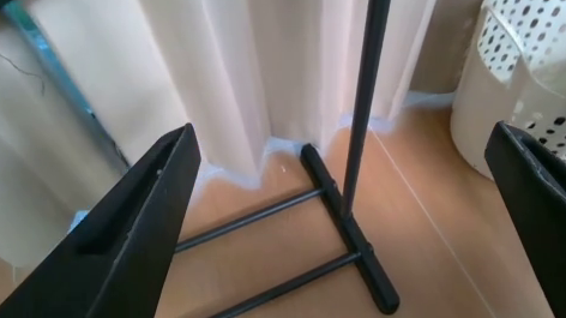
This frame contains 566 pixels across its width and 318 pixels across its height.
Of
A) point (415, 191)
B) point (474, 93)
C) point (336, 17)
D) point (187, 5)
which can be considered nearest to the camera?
point (187, 5)

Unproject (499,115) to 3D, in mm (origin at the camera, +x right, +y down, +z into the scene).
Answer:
(417, -83, 718)

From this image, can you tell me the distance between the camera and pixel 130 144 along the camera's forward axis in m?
0.68

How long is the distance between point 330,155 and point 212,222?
1.049 ft

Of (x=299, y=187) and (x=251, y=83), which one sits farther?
(x=299, y=187)

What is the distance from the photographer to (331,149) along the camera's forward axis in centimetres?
97.4

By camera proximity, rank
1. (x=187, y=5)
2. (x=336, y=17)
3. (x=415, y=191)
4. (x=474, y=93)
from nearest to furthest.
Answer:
(x=187, y=5) < (x=336, y=17) < (x=474, y=93) < (x=415, y=191)

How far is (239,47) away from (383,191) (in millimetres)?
468

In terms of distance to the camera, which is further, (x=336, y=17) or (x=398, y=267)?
(x=398, y=267)

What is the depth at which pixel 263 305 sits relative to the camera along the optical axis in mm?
773

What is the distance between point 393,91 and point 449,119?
0.750 feet

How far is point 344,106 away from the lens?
3.138 feet

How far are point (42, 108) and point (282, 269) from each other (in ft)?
1.66

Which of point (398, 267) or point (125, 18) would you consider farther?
point (398, 267)

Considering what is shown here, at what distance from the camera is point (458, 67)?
93.5 centimetres

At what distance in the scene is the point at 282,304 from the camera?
772mm

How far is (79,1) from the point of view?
486 millimetres

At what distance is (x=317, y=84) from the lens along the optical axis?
0.75m

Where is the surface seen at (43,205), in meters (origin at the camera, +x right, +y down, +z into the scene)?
(-0.452, 0.088, 0.780)

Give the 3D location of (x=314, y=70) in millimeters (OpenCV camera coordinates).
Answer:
(59, -164, 719)

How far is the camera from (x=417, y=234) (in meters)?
0.83

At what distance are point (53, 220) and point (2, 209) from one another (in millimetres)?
109

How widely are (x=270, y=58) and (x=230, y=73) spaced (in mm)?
121
